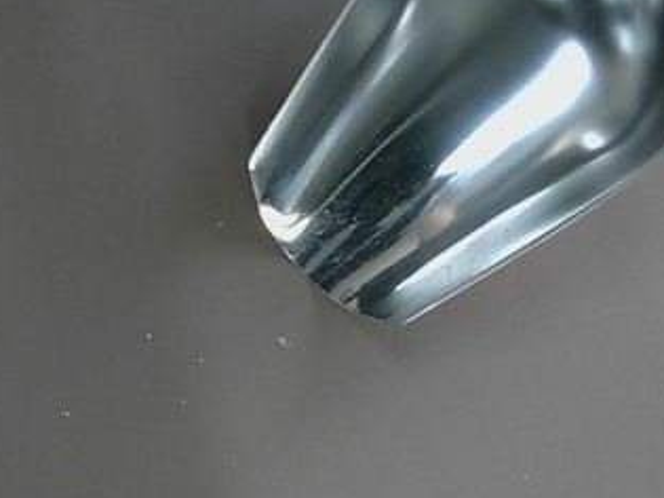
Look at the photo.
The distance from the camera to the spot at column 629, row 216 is 312 millimetres.
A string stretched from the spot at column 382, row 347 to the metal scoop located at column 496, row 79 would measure 91 millimetres.
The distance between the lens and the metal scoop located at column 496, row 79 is 291 millimetres.
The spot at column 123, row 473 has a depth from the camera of 320 millimetres.
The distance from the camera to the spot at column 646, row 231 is 312 millimetres.
